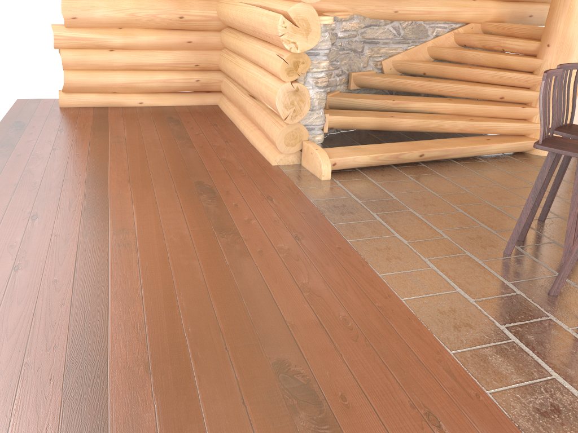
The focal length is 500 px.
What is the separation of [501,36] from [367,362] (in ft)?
18.0

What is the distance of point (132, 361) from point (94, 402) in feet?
0.95

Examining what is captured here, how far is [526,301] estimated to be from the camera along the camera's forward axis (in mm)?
3171

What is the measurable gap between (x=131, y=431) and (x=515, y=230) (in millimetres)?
2915

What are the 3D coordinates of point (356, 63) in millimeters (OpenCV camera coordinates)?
(877, -1985, 6507)

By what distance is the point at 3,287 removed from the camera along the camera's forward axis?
3.04m

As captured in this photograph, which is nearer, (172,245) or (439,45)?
(172,245)

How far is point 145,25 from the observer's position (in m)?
7.21

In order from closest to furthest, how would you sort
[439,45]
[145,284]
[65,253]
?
[145,284], [65,253], [439,45]

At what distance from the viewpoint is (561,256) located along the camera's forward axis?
12.4ft

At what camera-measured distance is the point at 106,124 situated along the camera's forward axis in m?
6.57

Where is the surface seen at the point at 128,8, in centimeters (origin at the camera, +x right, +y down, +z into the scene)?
(-223, -290, 699)

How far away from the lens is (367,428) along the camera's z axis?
2.19 meters

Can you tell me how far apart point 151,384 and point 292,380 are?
0.67 m

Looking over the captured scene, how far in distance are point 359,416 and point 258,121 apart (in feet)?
13.9

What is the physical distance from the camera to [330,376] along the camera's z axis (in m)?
2.47

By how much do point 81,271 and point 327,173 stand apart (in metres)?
2.59

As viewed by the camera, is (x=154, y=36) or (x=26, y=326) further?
(x=154, y=36)

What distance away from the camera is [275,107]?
5.10 meters

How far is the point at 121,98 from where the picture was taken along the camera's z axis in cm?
750

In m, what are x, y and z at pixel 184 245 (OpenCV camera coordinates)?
(-0.76, 0.21, 3.64)

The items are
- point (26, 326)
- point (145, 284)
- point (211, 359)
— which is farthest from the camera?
point (145, 284)

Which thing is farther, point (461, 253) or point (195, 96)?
point (195, 96)
